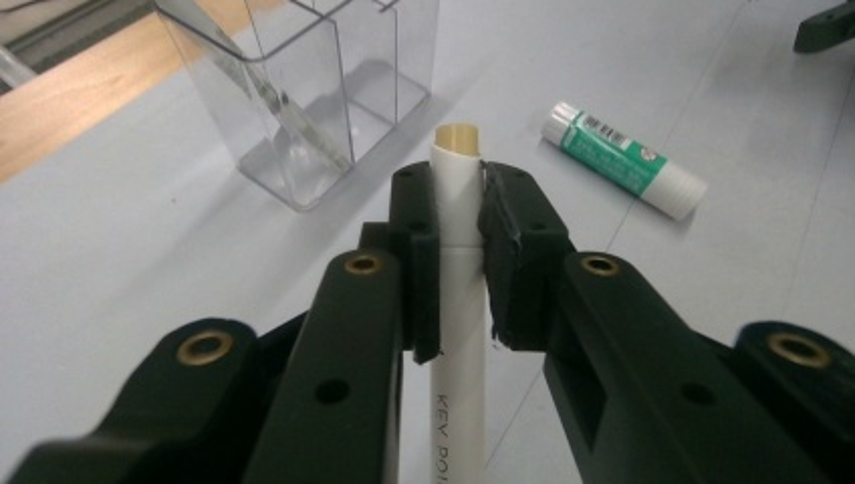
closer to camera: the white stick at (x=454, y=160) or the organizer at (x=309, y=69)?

the white stick

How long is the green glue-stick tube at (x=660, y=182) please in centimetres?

~9.4 centimetres

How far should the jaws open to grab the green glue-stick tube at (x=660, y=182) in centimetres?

~2.4 centimetres

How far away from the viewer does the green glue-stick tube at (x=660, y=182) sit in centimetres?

~24.0 centimetres

